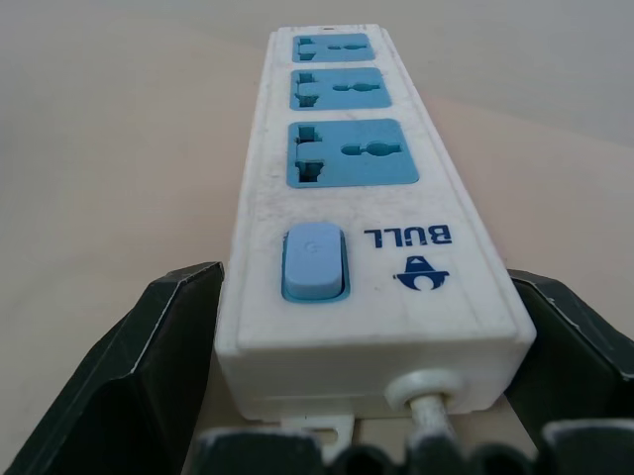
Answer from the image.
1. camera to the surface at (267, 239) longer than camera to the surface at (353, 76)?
No.
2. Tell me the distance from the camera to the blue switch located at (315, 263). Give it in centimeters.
Estimated at 7.1 cm.
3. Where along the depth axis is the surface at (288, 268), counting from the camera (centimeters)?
7.0 cm.
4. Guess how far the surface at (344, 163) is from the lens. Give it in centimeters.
Somewhere near 9.7 cm.
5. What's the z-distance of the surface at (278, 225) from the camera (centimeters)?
It's roughly 8.2 cm from the lens.
